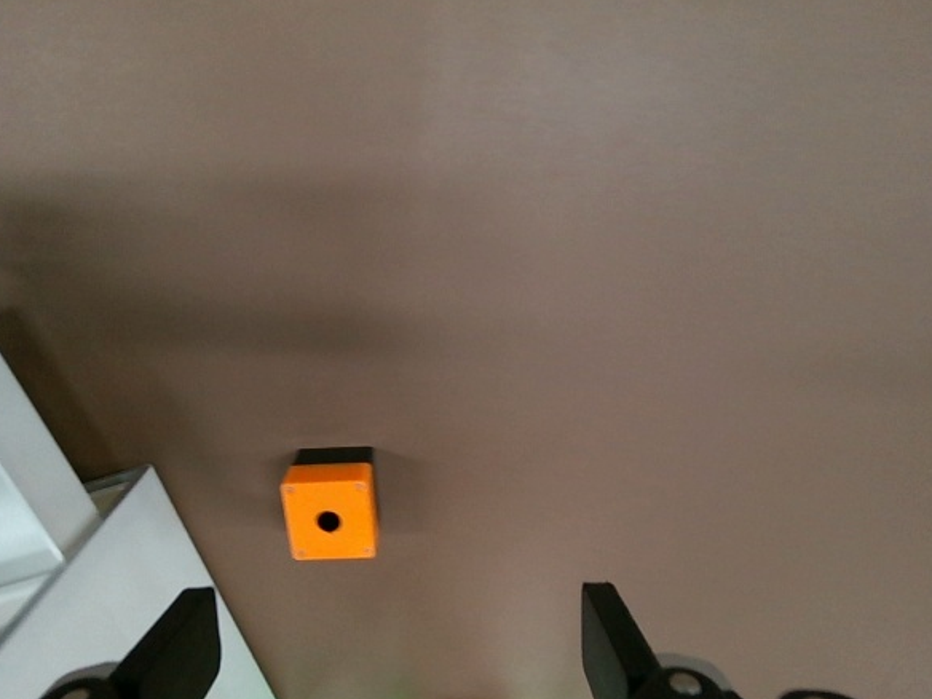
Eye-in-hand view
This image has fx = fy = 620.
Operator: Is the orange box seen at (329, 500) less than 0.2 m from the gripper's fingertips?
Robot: no
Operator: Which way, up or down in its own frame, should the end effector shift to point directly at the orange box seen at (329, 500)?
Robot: down
